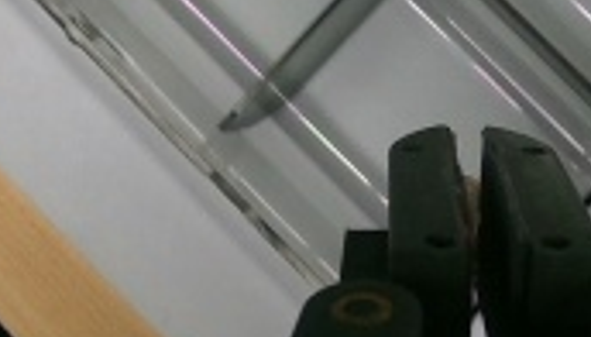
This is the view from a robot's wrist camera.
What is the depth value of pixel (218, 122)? Maybe 18.5 cm.
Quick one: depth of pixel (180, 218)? Looks like 19.1 cm.
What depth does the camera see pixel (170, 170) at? It's 19.1 cm away.
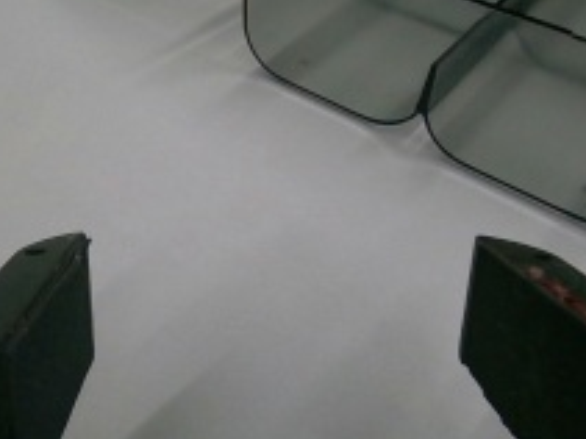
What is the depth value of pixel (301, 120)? Maybe 17.6 cm.
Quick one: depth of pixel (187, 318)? Looks like 13.0 cm.
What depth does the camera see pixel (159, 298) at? It's 13.2 cm away.
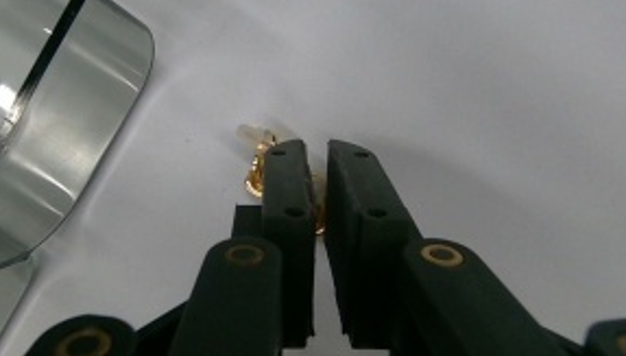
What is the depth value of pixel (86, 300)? Maybe 12.0 cm.
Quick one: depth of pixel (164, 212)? Looks like 11.7 cm.
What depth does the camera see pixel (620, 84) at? It's 11.3 cm away.
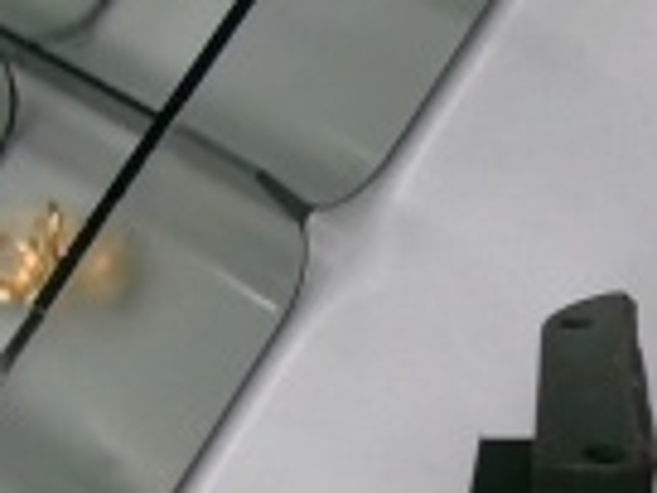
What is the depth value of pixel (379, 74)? Maybe 15.3 cm.
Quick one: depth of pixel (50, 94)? Looks like 18.5 cm.
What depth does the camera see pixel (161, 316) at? It's 16.2 cm away.
